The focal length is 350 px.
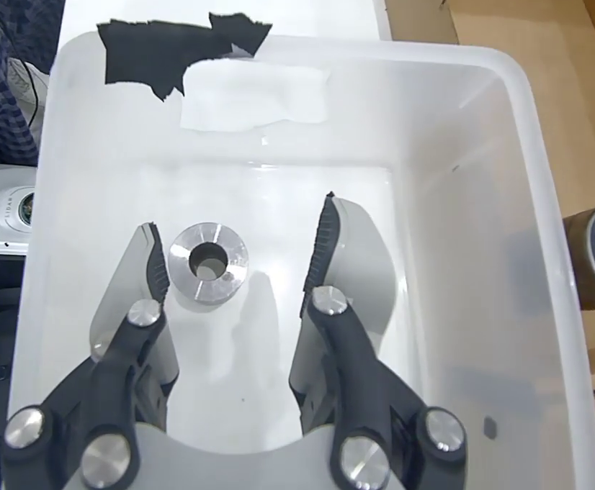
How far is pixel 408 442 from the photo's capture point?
0.243 feet

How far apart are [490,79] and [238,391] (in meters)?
0.205

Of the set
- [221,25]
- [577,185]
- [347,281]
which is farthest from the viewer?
[577,185]

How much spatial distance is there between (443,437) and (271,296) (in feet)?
0.485

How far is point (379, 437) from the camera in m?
0.066

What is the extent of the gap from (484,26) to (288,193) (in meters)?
0.225

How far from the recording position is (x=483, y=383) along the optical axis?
0.180m

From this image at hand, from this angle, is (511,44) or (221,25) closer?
(221,25)

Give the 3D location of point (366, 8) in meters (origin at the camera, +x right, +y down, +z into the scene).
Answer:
(0.055, -0.191, 0.272)

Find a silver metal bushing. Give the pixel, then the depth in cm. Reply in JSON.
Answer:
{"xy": [209, 264], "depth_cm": 16.8}

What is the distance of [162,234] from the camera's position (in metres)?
0.207

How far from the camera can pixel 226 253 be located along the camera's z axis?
0.529 ft

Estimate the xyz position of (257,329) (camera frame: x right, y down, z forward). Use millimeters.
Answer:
(-26, 50, 207)

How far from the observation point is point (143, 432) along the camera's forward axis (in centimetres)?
6.1

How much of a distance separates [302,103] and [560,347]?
0.150 m

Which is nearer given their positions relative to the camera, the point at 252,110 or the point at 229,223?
the point at 252,110

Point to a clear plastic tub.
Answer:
(449, 147)

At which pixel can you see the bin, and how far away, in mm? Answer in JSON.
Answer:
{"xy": [379, 49], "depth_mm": 144}

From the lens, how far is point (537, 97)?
278 mm

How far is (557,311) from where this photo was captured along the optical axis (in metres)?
0.142
